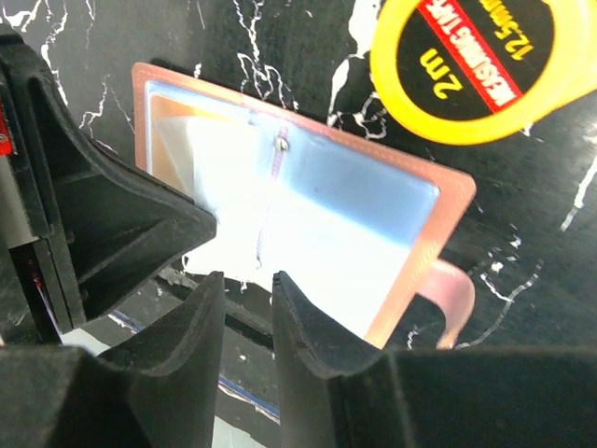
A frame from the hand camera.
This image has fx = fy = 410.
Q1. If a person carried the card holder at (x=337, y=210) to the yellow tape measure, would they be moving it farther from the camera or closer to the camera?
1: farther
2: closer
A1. 2

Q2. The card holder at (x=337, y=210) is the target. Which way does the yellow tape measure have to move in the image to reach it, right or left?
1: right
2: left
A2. 2

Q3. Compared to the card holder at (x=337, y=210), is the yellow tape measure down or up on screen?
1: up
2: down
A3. 1

